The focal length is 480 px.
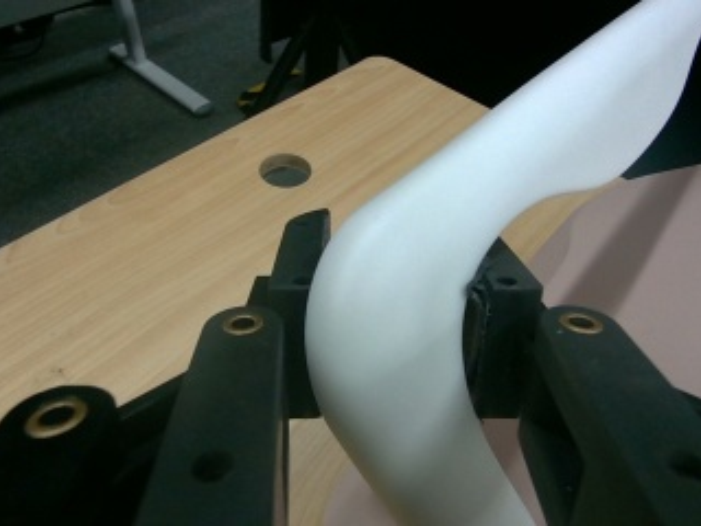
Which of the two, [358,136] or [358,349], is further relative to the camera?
[358,136]

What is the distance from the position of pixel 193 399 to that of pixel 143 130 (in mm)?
1643

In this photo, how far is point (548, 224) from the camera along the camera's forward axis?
442 mm

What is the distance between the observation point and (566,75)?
0.112 m

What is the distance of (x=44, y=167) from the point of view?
136.9cm

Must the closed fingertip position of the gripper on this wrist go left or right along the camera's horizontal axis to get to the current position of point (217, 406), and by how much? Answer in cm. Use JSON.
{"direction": "left", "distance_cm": 2.2}

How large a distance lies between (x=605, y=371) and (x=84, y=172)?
61.50 inches

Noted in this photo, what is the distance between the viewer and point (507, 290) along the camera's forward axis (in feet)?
0.279

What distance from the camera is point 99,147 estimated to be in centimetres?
144.0

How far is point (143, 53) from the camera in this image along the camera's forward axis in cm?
166.8

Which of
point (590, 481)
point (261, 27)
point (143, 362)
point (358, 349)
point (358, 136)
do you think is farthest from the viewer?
point (261, 27)

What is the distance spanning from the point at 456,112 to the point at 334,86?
14.6cm

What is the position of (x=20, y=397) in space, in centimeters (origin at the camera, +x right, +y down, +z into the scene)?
(-20.9, 8.6, 30.0)

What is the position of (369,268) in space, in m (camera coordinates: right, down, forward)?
(0.003, 0.001, 0.084)

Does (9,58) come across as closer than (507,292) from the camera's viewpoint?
No

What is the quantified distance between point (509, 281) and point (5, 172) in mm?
1638

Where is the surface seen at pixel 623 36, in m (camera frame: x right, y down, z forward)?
(0.073, -0.061, 0.126)

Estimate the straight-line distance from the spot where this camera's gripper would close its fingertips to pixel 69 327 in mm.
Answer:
308

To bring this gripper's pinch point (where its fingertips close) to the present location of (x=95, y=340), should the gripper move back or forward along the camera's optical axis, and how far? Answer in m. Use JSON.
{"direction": "forward", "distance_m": 0.221}

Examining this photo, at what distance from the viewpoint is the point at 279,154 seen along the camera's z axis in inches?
18.67

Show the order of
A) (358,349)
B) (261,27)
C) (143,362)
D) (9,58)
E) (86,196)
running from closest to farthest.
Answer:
(358,349)
(143,362)
(86,196)
(261,27)
(9,58)

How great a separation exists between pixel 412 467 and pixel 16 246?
0.398m

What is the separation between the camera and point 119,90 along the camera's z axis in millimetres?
1630

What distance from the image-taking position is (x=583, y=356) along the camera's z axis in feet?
0.232

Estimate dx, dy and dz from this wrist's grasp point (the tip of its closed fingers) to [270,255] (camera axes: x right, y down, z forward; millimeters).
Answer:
(-70, -2, 283)

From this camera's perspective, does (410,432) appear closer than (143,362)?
Yes

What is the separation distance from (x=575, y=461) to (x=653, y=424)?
1.9cm
